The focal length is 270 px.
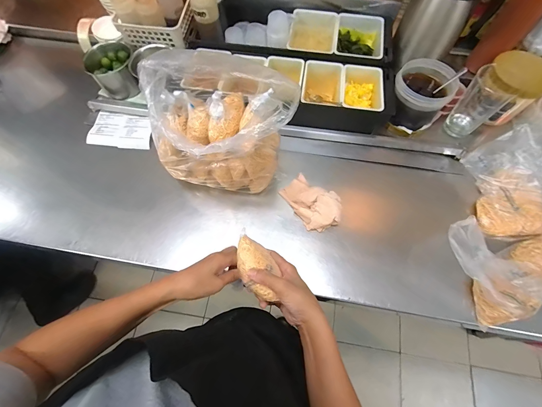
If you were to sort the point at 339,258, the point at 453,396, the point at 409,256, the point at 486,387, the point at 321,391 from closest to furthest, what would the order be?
the point at 321,391
the point at 339,258
the point at 409,256
the point at 453,396
the point at 486,387

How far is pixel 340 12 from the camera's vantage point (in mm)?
677

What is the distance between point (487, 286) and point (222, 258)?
1.413 ft

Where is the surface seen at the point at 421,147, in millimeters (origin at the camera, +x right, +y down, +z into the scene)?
(346, -129, 623)

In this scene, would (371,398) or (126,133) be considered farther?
(371,398)

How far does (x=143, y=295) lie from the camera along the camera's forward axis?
1.167 feet

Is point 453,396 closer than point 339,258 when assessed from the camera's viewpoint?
No

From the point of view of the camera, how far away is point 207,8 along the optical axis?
0.581 meters

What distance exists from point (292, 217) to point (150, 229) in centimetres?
30.2

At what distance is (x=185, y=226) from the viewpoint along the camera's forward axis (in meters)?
0.562

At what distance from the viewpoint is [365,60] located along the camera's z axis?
629mm

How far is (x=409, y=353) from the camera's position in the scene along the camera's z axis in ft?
3.954

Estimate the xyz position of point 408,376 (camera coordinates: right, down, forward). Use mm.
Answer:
(609, 770, 1187)

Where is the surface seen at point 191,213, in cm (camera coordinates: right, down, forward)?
(-17.2, 2.3, 57.6)

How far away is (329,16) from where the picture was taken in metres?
0.674

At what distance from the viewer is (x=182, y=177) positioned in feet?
1.804

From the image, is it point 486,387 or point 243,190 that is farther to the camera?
point 486,387

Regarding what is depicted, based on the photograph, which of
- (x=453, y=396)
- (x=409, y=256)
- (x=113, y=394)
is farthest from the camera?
(x=453, y=396)

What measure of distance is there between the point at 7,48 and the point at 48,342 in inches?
36.43

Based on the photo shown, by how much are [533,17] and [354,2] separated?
1.255 ft

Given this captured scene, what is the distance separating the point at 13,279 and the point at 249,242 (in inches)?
45.03

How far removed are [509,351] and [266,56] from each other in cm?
157.5

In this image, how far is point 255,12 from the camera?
71.7cm
